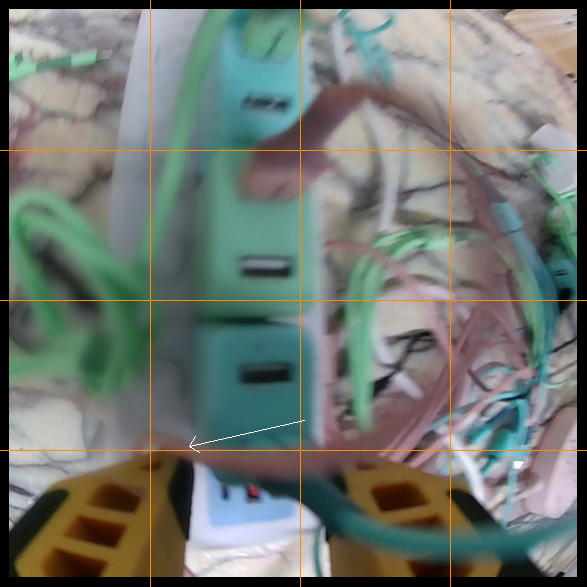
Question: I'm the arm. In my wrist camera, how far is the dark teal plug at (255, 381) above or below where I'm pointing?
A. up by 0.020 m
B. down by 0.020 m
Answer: A

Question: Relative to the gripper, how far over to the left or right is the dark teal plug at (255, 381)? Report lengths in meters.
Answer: Right by 0.004 m

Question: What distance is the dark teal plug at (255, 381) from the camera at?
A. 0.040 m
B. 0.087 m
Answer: B

